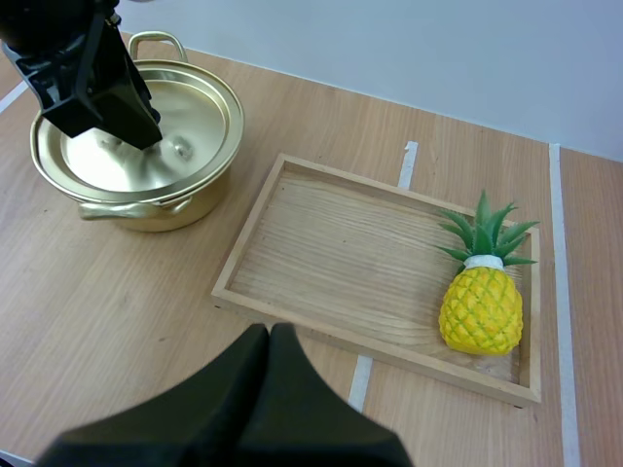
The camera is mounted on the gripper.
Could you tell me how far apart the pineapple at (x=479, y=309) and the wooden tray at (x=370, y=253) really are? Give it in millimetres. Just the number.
109
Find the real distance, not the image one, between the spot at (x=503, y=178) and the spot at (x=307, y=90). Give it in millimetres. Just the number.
251
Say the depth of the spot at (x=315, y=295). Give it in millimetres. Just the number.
321
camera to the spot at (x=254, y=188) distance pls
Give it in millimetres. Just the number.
383
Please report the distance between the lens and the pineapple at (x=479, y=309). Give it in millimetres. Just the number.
265
